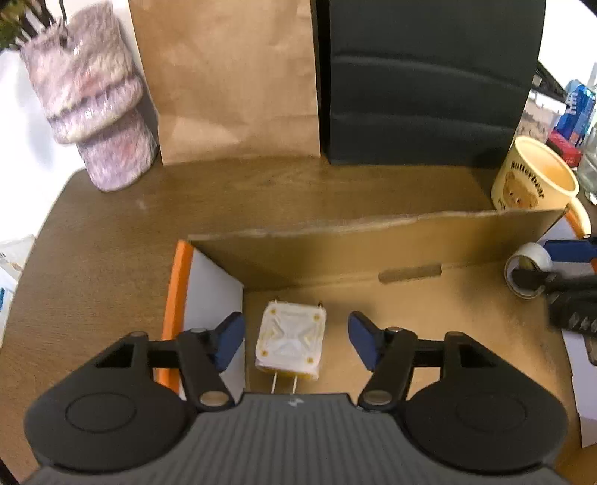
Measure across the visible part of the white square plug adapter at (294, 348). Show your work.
Real size ≈ 4.0 cm
Edges: (256, 343), (322, 352)
Size in the image = √((322 - 256)² + (352 - 343)²) = 67 px
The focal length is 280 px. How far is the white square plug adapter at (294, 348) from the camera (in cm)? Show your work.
Depth = focal length × real size / size in the image = 280 × 4.0 / 67 = 16.7 cm
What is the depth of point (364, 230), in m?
0.173
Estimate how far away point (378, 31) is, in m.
0.189
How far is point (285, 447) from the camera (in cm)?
4.4
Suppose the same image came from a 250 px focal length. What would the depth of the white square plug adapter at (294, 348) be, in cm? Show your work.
Depth = focal length × real size / size in the image = 250 × 4.0 / 67 = 14.9 cm
